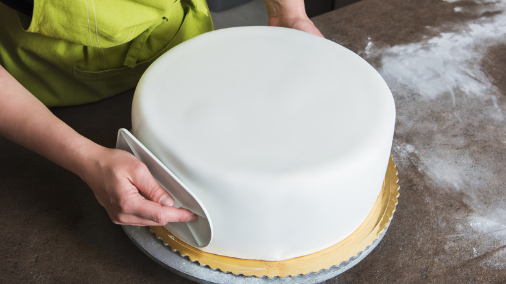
I need the actual distance from the spot at pixel <351, 74> to the gold cake board located at <311, 259>, not the on-screen one. Give it in metres. Tell me briefly.
I'd say 0.221 metres.
If I'm looking through this camera, how far away is the plastic smoother tool located at <174, 189>? Give it in metres. Tell me briefly.
It's 0.743 metres away.
Does the gold cake board located at <311, 259> lie beyond 1 metre of the camera? True or false?
False
Give me the range from the camera to the cake located at <270, 137>. Give it in metres. Tell me briefly.
0.740 metres.
Is the spot at pixel <268, 189> further back in the scene than the spot at pixel <303, 49>? True or false?
False
So how far away from us is the spot at pixel <351, 74> in this picture? Give it in metres. Tell me briefly.
0.827 metres.
